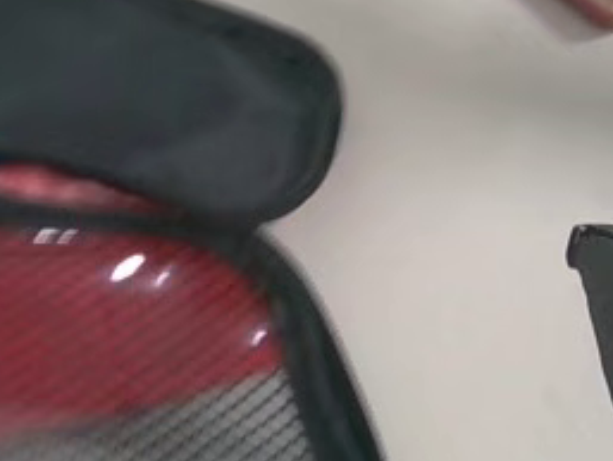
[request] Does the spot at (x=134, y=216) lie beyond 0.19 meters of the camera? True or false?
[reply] true
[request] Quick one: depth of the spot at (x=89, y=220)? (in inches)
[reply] about 10.4 inches
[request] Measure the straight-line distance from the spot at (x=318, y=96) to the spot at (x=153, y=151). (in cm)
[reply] about 6.9 centimeters
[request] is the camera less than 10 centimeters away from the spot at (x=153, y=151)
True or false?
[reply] false
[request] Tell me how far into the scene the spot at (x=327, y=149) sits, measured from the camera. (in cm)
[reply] about 31.1 centimeters
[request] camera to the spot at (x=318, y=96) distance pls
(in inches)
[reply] about 12.9 inches
